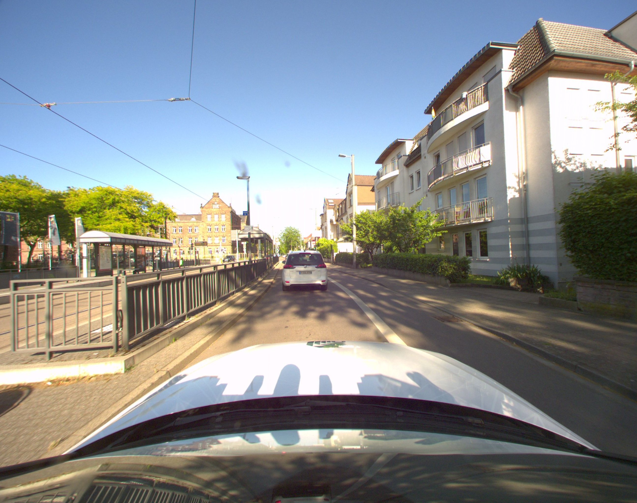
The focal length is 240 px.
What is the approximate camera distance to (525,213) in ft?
35.6

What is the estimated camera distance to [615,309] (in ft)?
14.7

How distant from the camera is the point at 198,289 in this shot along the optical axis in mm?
5025

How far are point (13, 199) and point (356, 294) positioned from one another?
55177 mm

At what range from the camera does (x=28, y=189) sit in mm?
37641

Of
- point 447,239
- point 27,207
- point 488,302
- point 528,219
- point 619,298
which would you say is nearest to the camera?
point 619,298

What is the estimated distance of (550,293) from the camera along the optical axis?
19.4ft

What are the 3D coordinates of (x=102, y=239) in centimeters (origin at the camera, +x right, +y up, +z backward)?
(-1382, 67, -1496)

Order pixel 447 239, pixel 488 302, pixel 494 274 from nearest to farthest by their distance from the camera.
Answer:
1. pixel 488 302
2. pixel 494 274
3. pixel 447 239

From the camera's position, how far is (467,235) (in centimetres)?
1563

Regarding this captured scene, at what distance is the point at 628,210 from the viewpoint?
4203 mm

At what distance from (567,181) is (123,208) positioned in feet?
154

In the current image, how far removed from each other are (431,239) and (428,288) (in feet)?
21.6

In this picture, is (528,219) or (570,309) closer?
(570,309)

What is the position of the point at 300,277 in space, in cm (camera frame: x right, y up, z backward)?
(-84, -102, -888)

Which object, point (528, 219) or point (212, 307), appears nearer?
point (212, 307)

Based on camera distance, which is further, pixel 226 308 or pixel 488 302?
pixel 488 302

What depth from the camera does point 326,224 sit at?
5391 centimetres

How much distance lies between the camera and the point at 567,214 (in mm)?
5147

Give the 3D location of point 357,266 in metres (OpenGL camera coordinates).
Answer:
(2.95, -1.38, -20.38)

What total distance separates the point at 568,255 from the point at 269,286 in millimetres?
9359

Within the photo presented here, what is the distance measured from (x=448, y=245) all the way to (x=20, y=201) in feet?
179

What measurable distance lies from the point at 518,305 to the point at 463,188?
10157 millimetres
